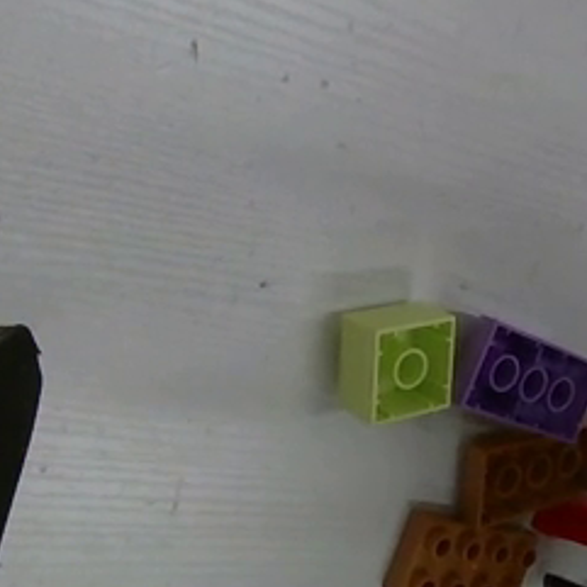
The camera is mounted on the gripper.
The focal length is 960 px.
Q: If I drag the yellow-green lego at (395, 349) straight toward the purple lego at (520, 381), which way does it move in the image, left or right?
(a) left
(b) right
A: b
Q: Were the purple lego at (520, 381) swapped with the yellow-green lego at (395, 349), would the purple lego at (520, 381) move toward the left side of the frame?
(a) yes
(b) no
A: a
